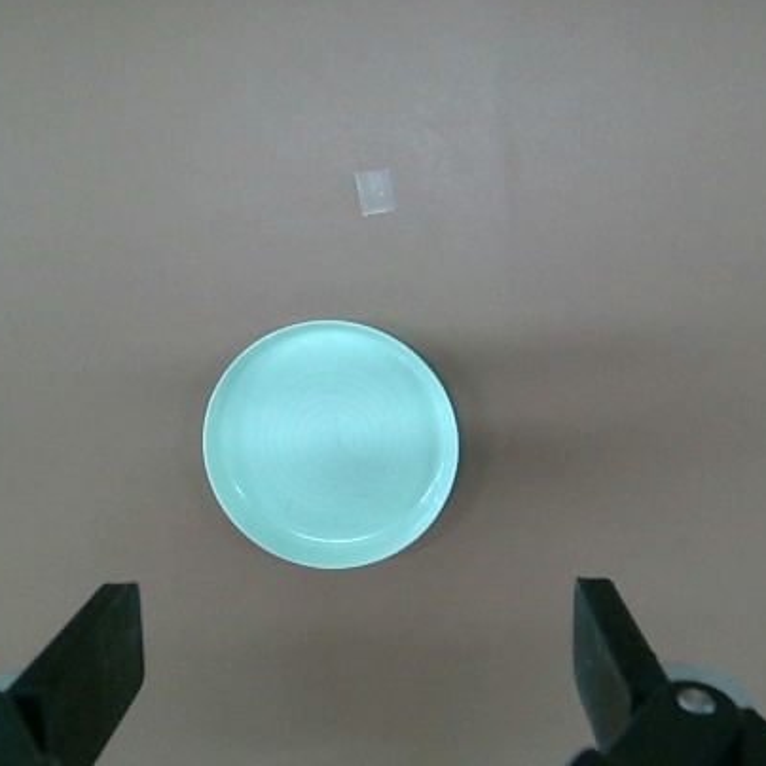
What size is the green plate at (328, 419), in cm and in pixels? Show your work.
True span: about 18.4 cm
Opposite edges: (241, 355), (420, 533)
Apparent span = sqrt((420 - 241)^2 + (533 - 355)^2) = 252 px
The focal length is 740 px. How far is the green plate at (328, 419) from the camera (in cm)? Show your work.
Depth = focal length * true span / apparent span = 740 * 18.4 / 252 = 54.0 cm
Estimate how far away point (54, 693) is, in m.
0.115
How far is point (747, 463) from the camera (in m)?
0.536
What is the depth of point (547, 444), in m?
0.540
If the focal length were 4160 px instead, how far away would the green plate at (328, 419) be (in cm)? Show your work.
Depth = focal length * true span / apparent span = 4160 * 18.4 / 252 = 303.7 cm
